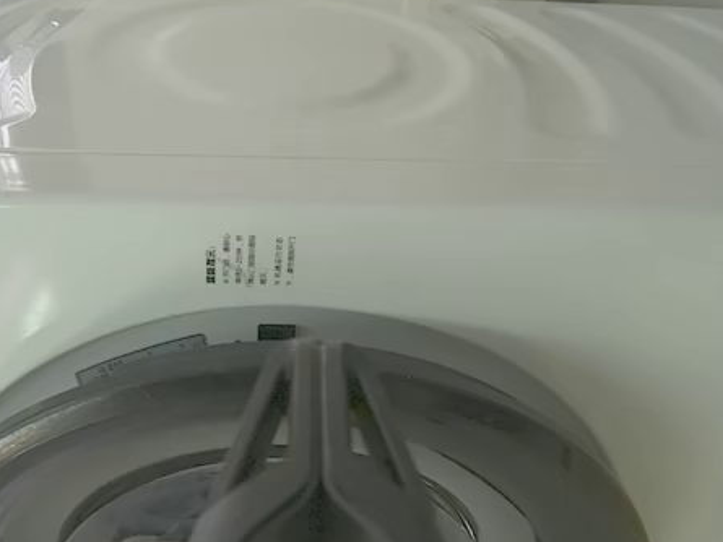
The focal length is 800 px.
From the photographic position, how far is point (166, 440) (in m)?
0.412

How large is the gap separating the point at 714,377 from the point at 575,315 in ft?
0.312

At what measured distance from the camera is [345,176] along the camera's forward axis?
1.300ft

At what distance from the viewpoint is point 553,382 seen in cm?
44.5

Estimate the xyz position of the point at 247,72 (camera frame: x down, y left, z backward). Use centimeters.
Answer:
(-12.8, 7.3, -50.1)

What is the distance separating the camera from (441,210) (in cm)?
38.2

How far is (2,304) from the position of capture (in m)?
0.389

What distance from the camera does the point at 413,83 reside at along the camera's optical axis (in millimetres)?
502

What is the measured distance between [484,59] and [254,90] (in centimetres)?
17.3

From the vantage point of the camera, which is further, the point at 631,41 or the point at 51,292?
the point at 631,41

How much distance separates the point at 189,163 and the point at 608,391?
0.260 m

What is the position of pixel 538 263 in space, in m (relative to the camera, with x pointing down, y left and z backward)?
(-0.004, -0.087, -0.403)

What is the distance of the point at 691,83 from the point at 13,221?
0.437 meters

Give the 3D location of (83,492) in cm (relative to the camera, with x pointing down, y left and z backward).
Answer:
(12.4, 15.5, -43.7)

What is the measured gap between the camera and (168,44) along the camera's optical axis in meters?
0.530

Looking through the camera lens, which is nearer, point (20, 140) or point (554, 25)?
point (20, 140)

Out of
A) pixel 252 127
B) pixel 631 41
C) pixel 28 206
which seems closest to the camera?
pixel 28 206

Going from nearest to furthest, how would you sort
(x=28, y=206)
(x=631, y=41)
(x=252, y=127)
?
(x=28, y=206)
(x=252, y=127)
(x=631, y=41)

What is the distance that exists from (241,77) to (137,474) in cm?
24.7

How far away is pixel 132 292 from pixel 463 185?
0.174 m

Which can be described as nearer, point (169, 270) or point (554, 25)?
point (169, 270)

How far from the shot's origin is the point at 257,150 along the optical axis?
1.356 feet

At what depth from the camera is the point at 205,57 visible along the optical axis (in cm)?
51.5
